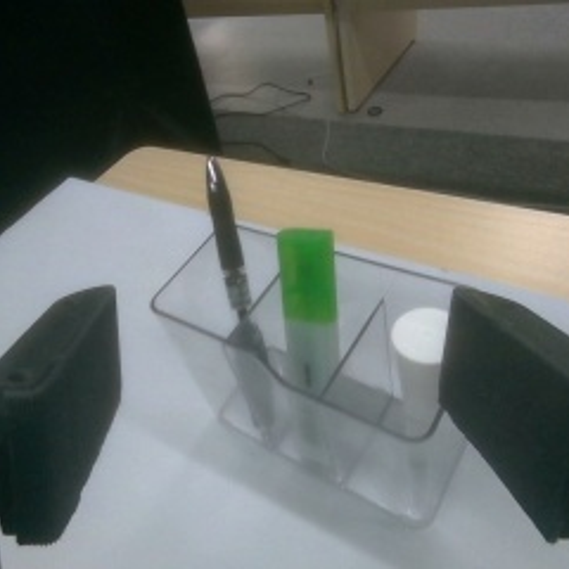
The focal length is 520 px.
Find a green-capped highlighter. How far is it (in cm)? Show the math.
Pixel: (302, 243)
Opposite edges: (286, 312), (336, 309)
Span in pixels = sqrt((336 - 286)^2 + (312 - 309)^2) = 50 px
Real span ≈ 2.2 cm
Distance from the camera = focal length * real span / span in pixels = 520 * 2.2 / 50 = 22.9 cm
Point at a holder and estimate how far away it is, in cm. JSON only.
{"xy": [340, 427], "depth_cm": 20.0}
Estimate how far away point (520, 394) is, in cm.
7.9
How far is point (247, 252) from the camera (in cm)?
25.3
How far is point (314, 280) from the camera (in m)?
0.22
